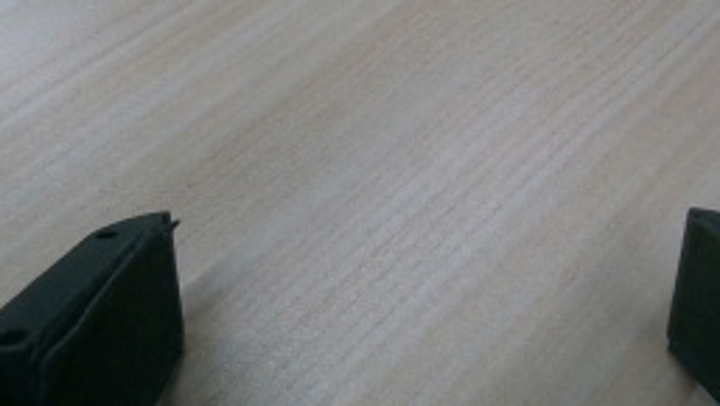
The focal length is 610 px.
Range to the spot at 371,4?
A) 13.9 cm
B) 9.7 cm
A

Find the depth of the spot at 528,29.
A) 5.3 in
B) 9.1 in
A

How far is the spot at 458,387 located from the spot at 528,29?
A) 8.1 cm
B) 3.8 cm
A

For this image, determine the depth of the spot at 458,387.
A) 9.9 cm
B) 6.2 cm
A

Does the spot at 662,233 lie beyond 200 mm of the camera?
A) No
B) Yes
A

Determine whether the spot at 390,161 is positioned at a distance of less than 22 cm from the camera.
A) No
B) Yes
B

